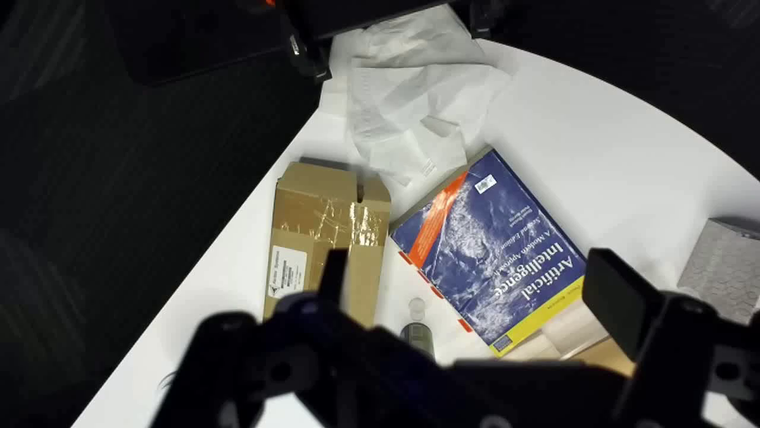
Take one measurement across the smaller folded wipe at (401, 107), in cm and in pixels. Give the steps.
Physical size ≈ 21.4 cm
Edge pixels: (349, 137), (488, 60)
Apparent size = √((488 - 349)² + (137 - 60)²) = 159 px
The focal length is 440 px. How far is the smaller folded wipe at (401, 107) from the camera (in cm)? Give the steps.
Depth = focal length × physical size / apparent size = 440 × 21.4 / 159 = 59.2 cm
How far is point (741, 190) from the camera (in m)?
0.62
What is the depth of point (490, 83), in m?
0.59
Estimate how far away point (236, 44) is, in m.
0.57
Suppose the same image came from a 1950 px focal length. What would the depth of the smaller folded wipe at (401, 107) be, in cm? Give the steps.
Depth = focal length × physical size / apparent size = 1950 × 21.4 / 159 = 262.5 cm
